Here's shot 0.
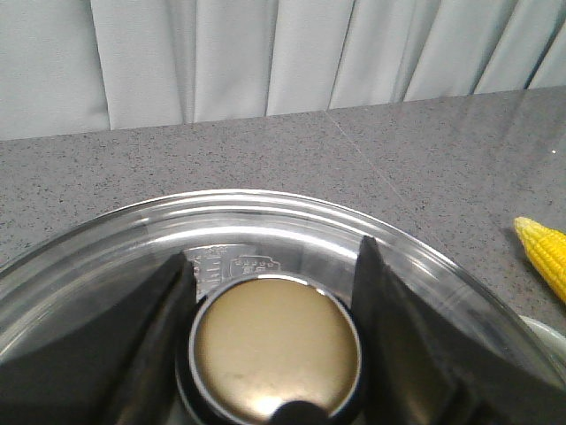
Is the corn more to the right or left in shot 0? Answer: right
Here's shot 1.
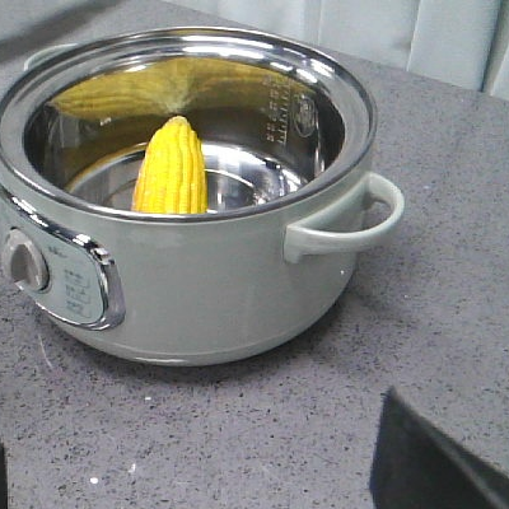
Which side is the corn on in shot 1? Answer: left
